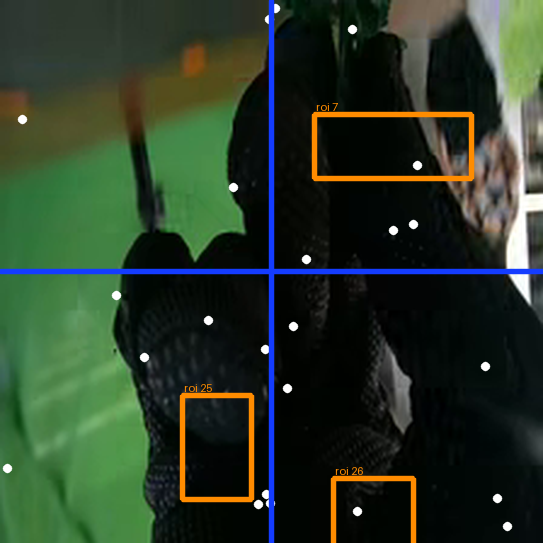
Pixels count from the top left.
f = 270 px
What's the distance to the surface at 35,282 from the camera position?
109.3 centimetres
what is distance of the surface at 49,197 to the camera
110.2 centimetres
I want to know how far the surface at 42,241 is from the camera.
109.7 centimetres
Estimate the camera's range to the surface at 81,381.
115.1 centimetres
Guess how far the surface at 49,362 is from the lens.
111.5 centimetres
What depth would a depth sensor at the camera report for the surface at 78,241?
113.3 centimetres
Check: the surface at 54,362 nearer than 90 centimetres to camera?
No
